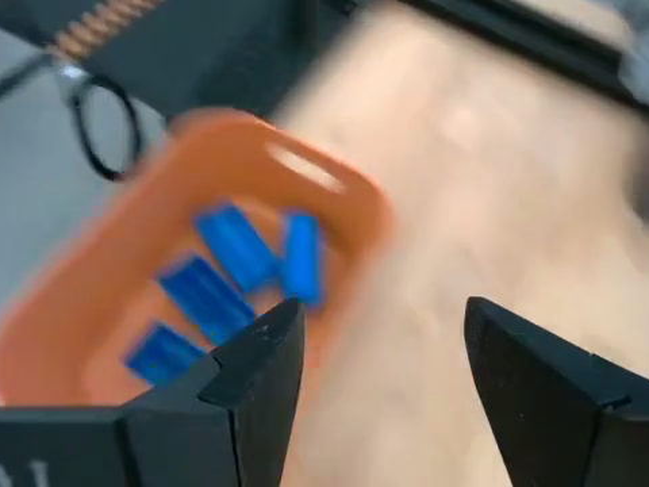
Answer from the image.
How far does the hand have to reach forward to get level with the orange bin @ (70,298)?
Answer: about 0.111 m
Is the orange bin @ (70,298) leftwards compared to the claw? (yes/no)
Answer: yes
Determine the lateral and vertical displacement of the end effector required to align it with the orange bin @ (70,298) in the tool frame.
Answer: 0.156 m to the left / 0.049 m down
